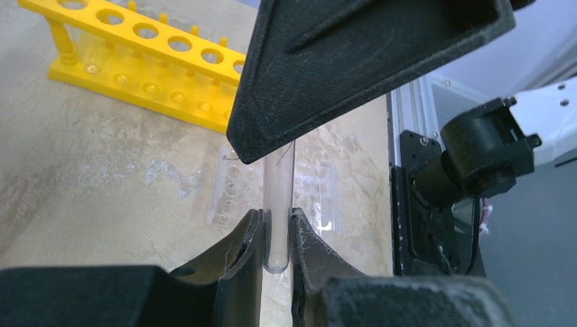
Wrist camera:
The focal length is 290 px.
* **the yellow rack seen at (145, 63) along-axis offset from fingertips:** 0.244 m
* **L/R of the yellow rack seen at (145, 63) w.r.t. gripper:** left
